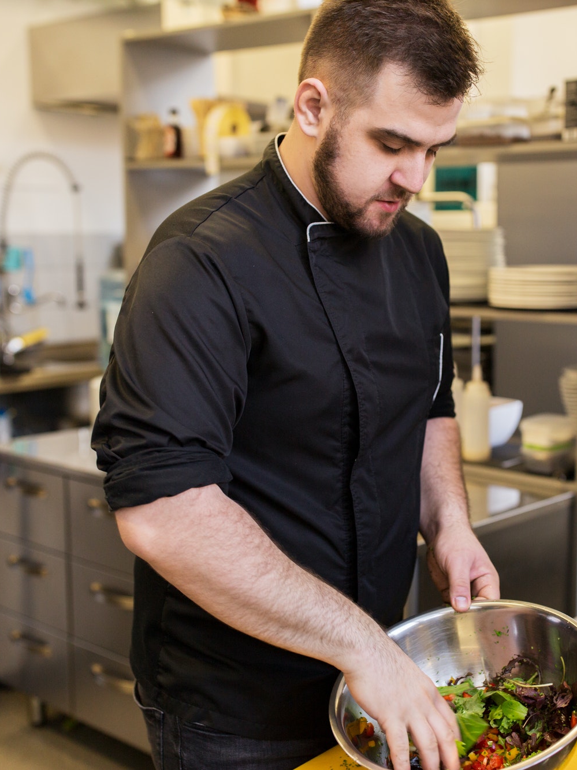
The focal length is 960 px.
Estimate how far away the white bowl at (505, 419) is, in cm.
281.6
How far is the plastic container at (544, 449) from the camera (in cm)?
255.7
